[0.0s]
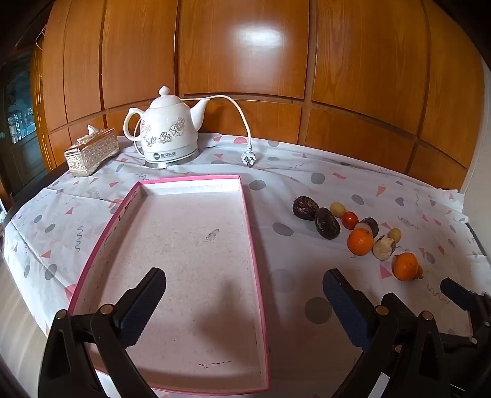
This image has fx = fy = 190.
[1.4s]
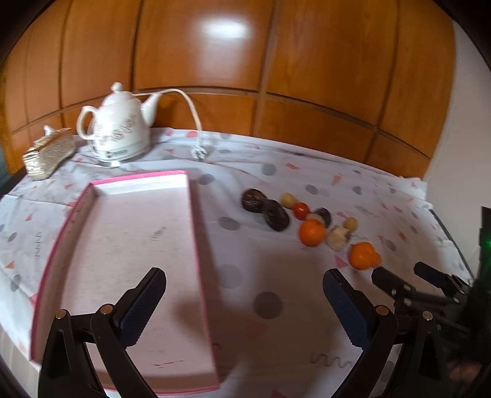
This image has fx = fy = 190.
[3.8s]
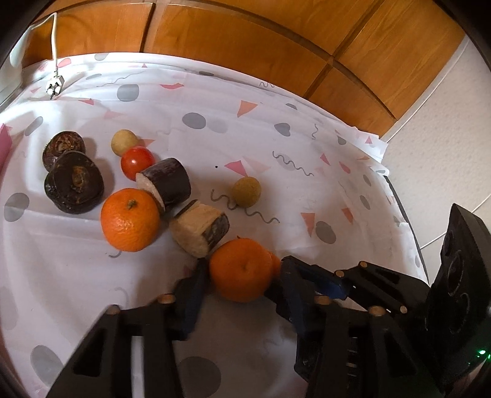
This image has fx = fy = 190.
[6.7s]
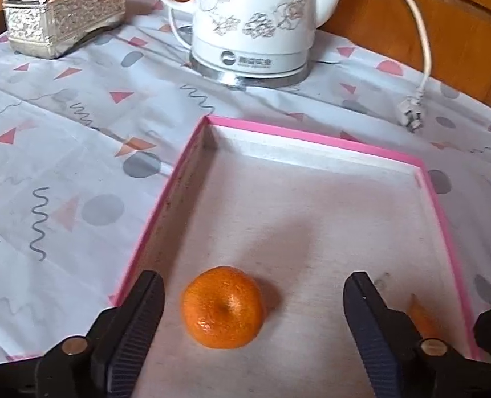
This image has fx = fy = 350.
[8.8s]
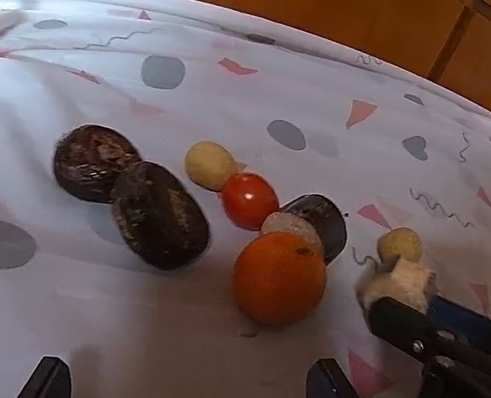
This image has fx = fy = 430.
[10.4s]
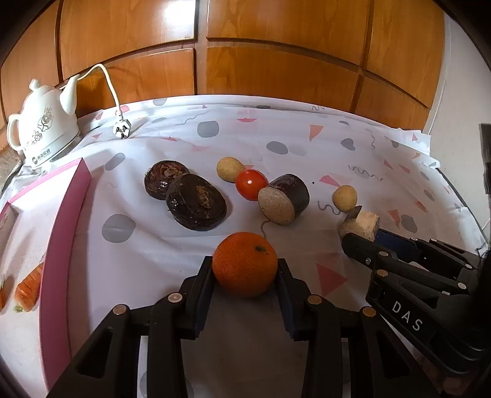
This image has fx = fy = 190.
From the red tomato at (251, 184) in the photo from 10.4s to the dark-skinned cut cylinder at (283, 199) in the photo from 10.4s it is thirty-seven millimetres.
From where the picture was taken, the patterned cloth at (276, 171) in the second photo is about three hundred eighty-five millimetres away.
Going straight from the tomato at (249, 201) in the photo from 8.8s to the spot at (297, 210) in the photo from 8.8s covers twenty-seven millimetres.
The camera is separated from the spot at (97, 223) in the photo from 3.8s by one hundred three millimetres.
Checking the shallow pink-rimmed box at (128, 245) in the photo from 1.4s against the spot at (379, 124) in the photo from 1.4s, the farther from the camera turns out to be the spot at (379, 124) in the photo from 1.4s.
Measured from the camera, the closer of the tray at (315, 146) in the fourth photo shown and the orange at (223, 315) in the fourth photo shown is the orange.
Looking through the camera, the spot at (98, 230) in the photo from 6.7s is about two hundred eighteen millimetres away.
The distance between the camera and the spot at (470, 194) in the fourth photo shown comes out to two hundred eighty-six millimetres.
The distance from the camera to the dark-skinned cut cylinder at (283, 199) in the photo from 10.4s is one hundred thirty-four millimetres.
